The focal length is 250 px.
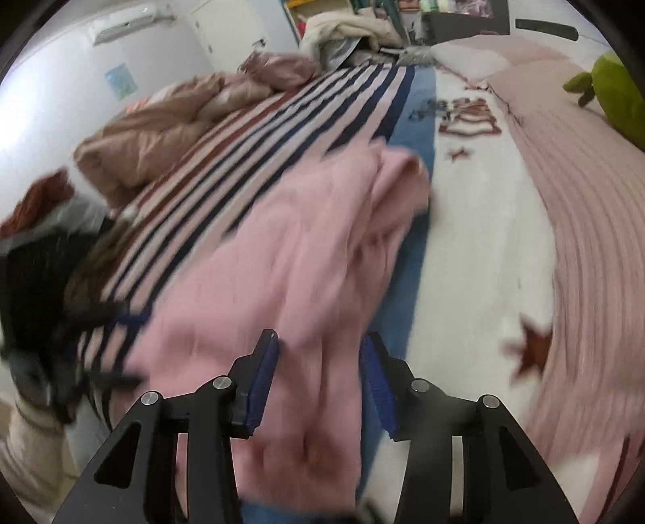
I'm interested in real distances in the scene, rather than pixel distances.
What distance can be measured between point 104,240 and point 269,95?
799 mm

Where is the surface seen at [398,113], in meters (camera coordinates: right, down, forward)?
(0.150, -0.296, 0.369)

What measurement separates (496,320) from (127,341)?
0.36 m

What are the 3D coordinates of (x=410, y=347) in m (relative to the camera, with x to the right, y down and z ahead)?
(0.058, 0.045, 0.141)

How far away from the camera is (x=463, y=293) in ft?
0.48

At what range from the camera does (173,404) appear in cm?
6.6

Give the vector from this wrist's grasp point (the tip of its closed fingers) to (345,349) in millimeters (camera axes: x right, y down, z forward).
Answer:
(15, 5, 6)

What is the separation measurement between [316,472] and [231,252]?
14.4cm

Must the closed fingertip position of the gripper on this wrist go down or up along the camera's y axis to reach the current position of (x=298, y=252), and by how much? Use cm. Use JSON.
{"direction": "up", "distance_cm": 5.0}

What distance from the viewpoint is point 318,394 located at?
119 mm

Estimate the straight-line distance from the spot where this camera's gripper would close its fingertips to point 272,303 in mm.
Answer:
33

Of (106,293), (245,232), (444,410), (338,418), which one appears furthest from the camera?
(106,293)

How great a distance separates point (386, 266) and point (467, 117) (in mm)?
344

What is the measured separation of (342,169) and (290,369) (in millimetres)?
140

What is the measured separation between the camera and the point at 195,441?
5.0cm

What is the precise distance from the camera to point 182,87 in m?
0.75

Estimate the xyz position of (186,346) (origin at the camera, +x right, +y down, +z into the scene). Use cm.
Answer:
(-8.2, 4.5, 13.7)

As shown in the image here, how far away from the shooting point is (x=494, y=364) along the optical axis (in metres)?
0.11

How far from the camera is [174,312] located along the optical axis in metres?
0.15

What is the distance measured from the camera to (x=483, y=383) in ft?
0.36

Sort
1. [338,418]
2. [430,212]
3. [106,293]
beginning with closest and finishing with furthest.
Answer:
[338,418] → [430,212] → [106,293]

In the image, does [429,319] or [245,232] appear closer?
[429,319]

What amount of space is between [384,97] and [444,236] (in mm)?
462

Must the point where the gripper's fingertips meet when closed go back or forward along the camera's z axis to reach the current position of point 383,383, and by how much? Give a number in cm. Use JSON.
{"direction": "back", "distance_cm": 4.8}

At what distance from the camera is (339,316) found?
0.447ft

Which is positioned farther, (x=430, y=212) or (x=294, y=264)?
(x=430, y=212)
